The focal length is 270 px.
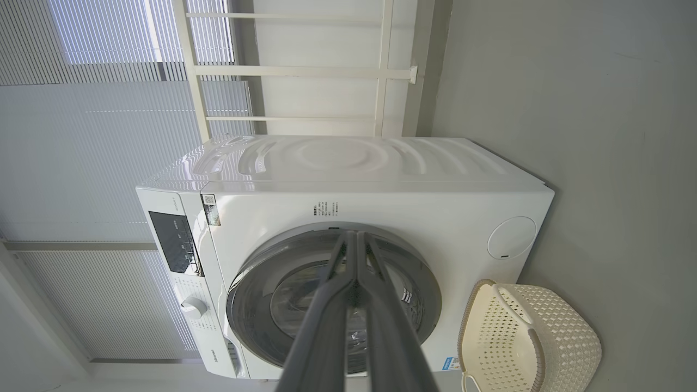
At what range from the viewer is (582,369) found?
0.39 m

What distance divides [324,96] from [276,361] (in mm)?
967

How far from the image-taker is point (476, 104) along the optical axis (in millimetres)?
813

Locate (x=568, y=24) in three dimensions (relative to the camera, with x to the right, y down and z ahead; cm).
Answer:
(40.5, -31.2, 46.8)

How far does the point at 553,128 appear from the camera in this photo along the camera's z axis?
1.698 ft

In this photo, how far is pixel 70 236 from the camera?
1.43m

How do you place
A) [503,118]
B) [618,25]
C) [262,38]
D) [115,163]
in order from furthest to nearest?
1. [115,163]
2. [262,38]
3. [503,118]
4. [618,25]

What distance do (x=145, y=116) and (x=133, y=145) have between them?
0.17 meters

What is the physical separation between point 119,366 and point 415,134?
2.67 metres

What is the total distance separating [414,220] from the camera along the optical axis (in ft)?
1.64

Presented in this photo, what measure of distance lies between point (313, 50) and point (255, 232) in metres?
0.90

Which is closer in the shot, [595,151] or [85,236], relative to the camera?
[595,151]

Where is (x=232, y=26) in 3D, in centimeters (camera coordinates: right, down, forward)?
(-44.8, -66.3, 103.6)

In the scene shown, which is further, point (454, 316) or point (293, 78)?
point (293, 78)

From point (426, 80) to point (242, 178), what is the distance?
0.88 m

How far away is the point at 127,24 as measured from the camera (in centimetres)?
102.6

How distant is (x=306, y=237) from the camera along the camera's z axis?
46.5cm

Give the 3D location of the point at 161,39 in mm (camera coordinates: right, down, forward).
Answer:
(-753, -632, 1059)

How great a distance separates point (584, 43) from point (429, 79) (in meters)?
0.67

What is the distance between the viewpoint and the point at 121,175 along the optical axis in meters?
1.29

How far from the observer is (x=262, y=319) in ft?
1.91

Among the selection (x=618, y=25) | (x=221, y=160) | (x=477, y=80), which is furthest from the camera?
(x=477, y=80)

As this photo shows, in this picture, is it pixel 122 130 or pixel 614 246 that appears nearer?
pixel 614 246
